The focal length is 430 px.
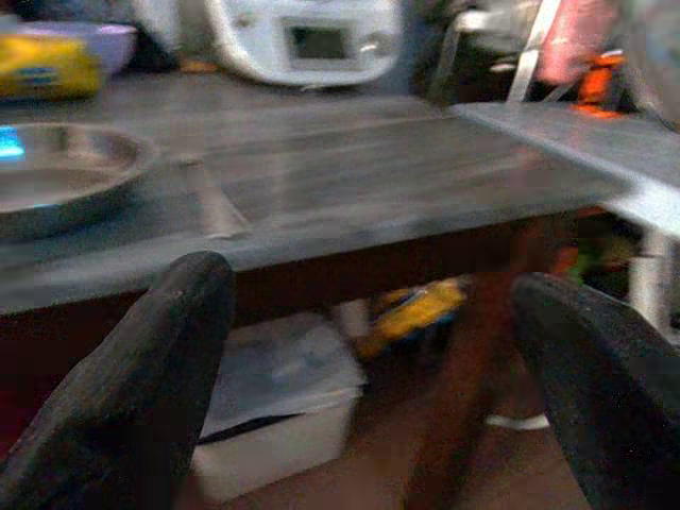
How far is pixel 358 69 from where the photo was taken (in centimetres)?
67.2

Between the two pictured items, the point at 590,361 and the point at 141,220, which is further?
the point at 141,220

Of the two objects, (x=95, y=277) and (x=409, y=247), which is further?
(x=409, y=247)

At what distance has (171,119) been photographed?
511mm

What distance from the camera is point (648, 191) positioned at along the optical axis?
1.385ft

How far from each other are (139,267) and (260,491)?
78.1 centimetres

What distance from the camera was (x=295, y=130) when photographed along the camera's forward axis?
0.516 metres

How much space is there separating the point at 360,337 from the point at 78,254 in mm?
693

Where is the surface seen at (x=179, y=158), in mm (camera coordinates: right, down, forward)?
(-154, -88, 400)

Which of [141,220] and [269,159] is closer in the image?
[141,220]

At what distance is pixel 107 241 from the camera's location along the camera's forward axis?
0.270m

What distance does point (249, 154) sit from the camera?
0.428 m

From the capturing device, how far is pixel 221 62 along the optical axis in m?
0.701

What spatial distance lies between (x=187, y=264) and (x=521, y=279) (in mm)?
75

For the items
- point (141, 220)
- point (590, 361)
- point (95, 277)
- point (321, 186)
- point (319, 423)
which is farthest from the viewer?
point (319, 423)

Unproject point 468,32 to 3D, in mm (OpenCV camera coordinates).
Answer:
(224, -401, 779)

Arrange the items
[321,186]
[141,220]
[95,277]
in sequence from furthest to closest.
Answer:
[321,186], [141,220], [95,277]

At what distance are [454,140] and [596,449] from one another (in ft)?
1.637

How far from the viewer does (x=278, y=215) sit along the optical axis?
322 mm

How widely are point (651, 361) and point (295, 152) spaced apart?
0.412 m

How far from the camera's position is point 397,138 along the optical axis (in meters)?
0.520

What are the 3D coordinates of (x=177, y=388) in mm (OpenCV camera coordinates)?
(-27, 22, 70)

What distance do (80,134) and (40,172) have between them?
40 mm
